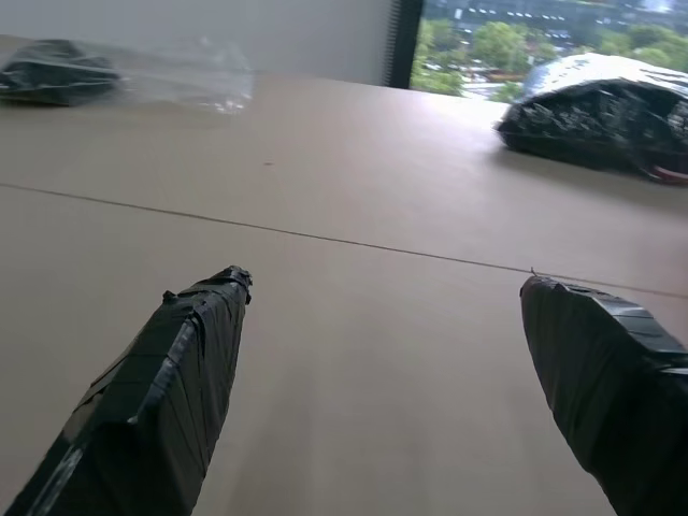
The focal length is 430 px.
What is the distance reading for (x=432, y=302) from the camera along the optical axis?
0.621 ft

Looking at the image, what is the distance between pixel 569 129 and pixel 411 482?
1.092 ft

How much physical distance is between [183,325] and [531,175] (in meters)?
0.331

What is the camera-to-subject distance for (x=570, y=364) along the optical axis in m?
0.079

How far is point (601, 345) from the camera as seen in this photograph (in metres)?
0.071

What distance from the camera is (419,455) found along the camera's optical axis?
0.414ft

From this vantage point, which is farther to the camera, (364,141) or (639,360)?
(364,141)

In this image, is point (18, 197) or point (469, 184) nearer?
point (18, 197)

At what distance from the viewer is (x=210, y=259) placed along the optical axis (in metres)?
0.201

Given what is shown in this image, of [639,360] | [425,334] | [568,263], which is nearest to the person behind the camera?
[639,360]

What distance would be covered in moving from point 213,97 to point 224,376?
351 mm

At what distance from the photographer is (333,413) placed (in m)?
0.136

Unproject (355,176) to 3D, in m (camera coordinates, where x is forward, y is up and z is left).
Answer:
(0.294, 0.058, -0.011)

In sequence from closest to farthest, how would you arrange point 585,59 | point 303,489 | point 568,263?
point 303,489 → point 568,263 → point 585,59

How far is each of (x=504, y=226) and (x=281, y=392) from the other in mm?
178

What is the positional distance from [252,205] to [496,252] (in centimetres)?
14.0

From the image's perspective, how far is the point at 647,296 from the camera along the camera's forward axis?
0.213m

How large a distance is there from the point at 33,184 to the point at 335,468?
0.237 meters

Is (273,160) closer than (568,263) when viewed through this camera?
No

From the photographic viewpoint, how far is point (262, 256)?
207mm

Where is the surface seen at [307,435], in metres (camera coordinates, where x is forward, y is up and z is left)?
(0.128, -0.053, 0.009)

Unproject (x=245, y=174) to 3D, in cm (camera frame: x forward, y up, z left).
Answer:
(28.0, 5.6, 6.2)

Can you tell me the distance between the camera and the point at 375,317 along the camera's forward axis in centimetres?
17.7
